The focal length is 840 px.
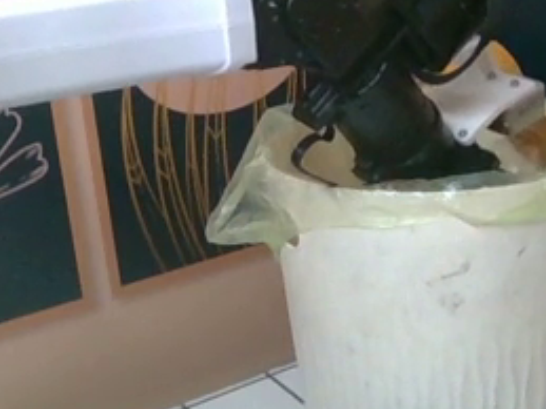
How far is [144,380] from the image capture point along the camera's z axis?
3.013 feet

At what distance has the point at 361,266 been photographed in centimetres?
53.4

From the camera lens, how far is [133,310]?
0.897 meters

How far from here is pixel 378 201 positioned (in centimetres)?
50.8

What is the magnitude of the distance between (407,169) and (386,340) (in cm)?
11.2

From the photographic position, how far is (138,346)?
908mm

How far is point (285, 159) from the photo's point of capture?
622 millimetres

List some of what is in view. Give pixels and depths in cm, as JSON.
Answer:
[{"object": "liner bag", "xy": [441, 180], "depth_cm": 51.0}]

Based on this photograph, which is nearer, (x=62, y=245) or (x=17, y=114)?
(x=17, y=114)

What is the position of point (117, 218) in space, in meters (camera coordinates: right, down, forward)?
(-0.163, 0.014, 0.865)

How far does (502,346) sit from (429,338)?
0.046 meters

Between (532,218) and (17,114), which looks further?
(17,114)

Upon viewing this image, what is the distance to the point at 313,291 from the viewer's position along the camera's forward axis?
57.8 centimetres

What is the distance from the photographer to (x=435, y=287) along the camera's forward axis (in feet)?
1.705

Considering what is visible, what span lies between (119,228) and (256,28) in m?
0.472

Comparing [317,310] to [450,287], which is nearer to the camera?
[450,287]

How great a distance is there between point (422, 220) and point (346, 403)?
6.38 inches

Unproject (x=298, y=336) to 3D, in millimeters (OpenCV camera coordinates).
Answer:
(18, 96, 626)
